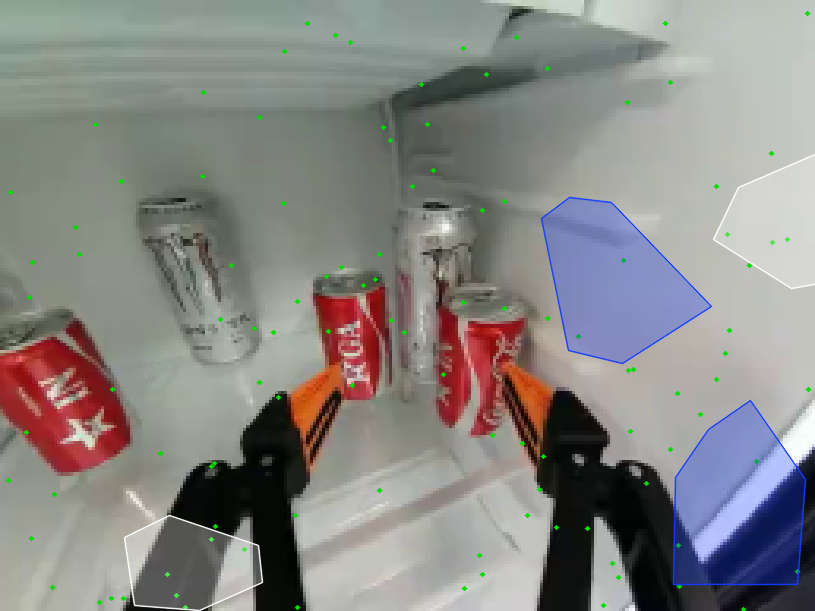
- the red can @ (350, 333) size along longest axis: 11.1 cm.
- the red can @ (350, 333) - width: 5.1 cm.
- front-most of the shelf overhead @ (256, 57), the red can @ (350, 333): The shelf overhead.
